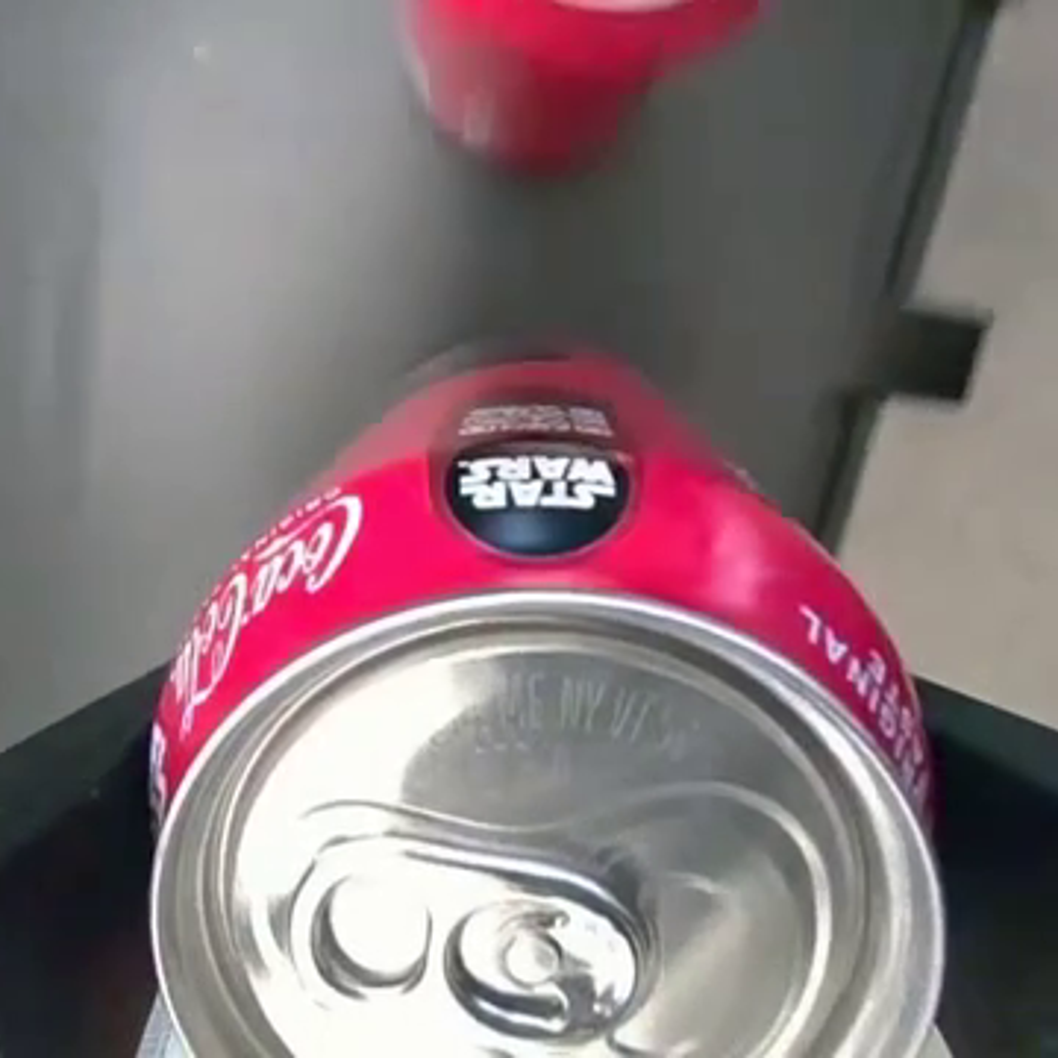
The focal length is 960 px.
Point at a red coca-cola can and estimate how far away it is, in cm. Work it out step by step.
Position in the image: (551, 794)
Endpoints: (157, 708), (918, 708)
Span in pixels = 918 - 157 = 761 px
Physical span ≈ 6.2 cm
Distance from the camera = focal length × physical span / span in pixels = 960 × 6.2 / 761 = 7.8 cm
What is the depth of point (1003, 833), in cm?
7.7
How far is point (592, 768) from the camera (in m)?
0.07
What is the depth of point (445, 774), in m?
0.07
